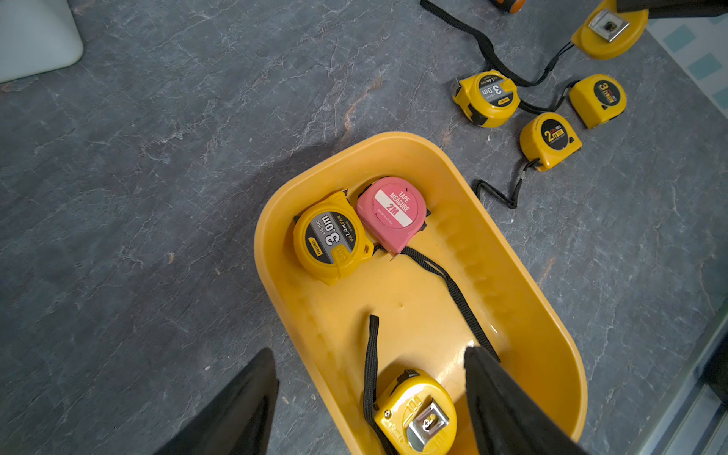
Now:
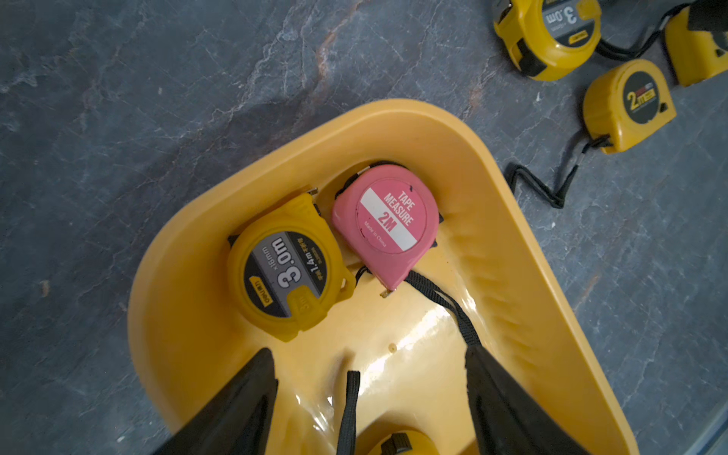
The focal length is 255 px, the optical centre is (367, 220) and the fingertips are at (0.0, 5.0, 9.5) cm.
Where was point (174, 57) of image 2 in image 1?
[260, 121]
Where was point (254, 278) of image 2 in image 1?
[311, 239]
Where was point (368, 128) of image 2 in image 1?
[376, 150]
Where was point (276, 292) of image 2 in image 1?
[324, 248]
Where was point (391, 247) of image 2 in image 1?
[396, 224]
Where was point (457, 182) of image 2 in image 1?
[436, 184]
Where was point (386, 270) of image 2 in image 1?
[393, 239]
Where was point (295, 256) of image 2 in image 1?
[336, 226]
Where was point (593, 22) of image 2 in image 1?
[512, 93]
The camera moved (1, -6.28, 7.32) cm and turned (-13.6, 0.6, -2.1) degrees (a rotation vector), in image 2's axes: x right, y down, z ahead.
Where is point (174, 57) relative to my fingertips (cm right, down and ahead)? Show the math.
Match in image 1: (260, 121)
Lens distortion: small
Corrected for the turn = (260, 121) rotated by (13.6, -0.6, 2.1) degrees = (247, 37)
Disparity in x = 247 - 174 = 73 px
Pixels from centre = 247 - 367 = -120 px
Depth = (focal length * move right - pixels from centre * move ahead) / disparity = (255 * 1 - (-120) * 7.32) / 73 = (255 - (-878.4)) / 73 = 1133.4 / 73 = 15.5 cm
Right of the camera ≈ -11.7 cm
Down from the camera ≈ -9.3 cm
Offset = (right, down, depth) - fingertips = (-11.7, -9.3, 15.5) - (0.0, 5.0, 9.5) = (-11.7, -14.3, 6.0) cm
Between the fingers? no
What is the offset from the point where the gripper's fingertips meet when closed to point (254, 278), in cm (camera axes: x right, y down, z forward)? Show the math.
Match in image 1: (311, 239)
Lens distortion: small
Corrected for the turn = (311, 239) rotated by (13.6, -0.6, 2.1) degrees = (308, 176)
Disparity in y = 176 - 278 = -102 px
Pixels from centre = 176 - 220 = -44 px
Depth = (focal length * move down - pixels from centre * move ahead) / disparity = (255 * (-6.28) - (-44) * 7.32) / (-102) = (-1601.4 - (-322.08)) / (-102) = -1279.32 / (-102) = 12.5 cm
Right of the camera = (x - centre x) * depth / focal length = (254 - 367) * 12.5 / 255 = -5.5 cm
Down from the camera = (y - centre y) * depth / focal length = (278 - 220) * 12.5 / 255 = 2.8 cm
Offset = (right, down, depth) - fingertips = (-5.5, 2.8, 12.5) - (0.0, 5.0, 9.5) = (-5.5, -2.2, 3.0) cm
Between the fingers? no
